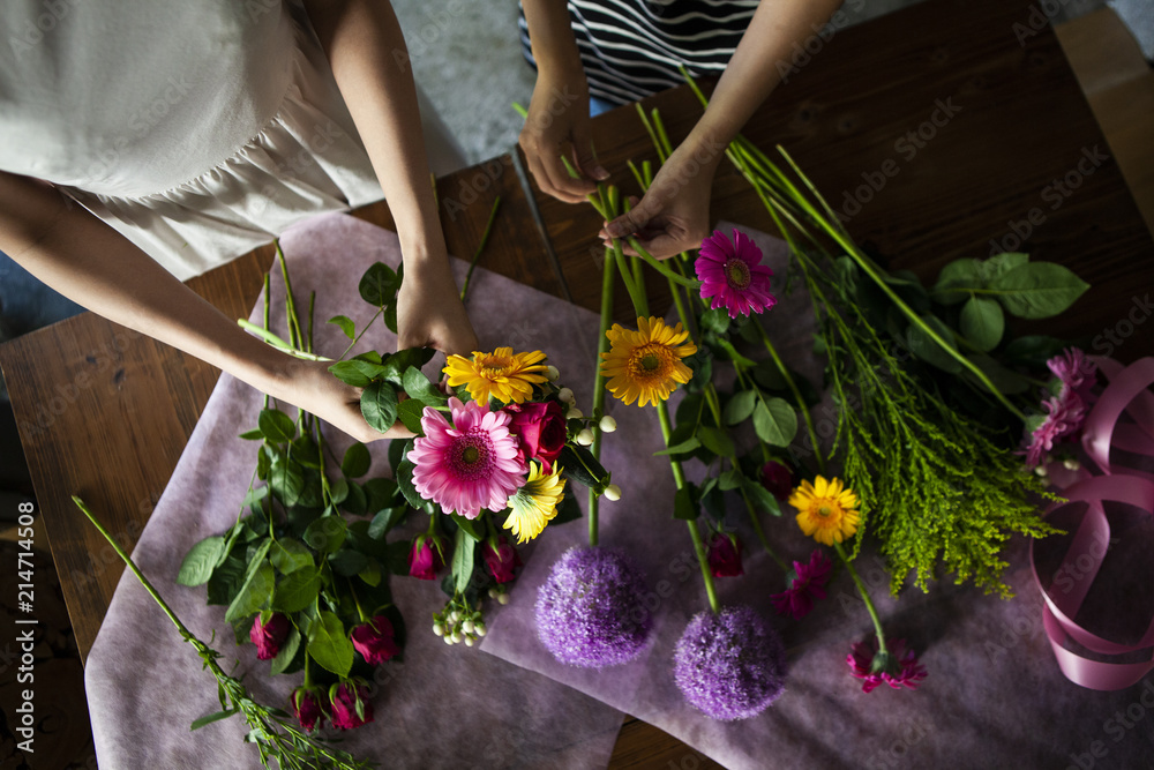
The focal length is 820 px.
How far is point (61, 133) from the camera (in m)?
0.712
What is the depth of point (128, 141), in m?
0.762
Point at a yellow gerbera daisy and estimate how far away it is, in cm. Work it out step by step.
Pixel: (497, 374)
Edge pixels: (446, 373), (545, 374)
Apparent size = √((545 - 446)² + (374 - 373)²) = 99 px
Real size ≈ 7.6 cm
Depth = focal length × real size / apparent size = 820 × 7.6 / 99 = 62.9 cm
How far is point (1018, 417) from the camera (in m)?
0.928
